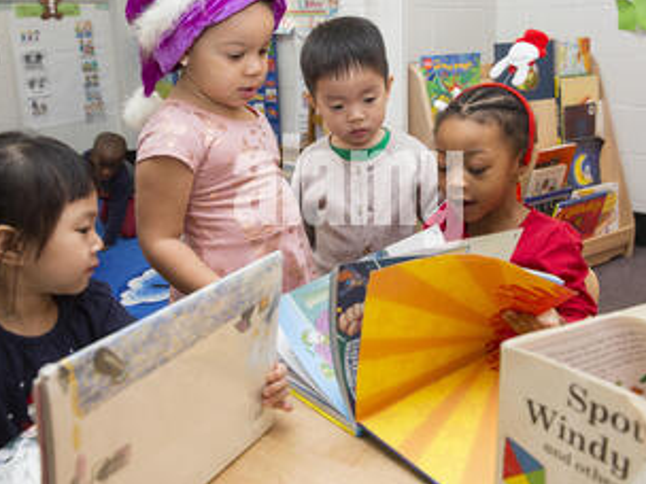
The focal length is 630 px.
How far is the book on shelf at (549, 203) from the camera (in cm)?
276.7
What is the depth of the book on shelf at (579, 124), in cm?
300.8
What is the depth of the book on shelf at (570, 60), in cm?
302.0
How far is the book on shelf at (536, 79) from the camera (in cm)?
285.9
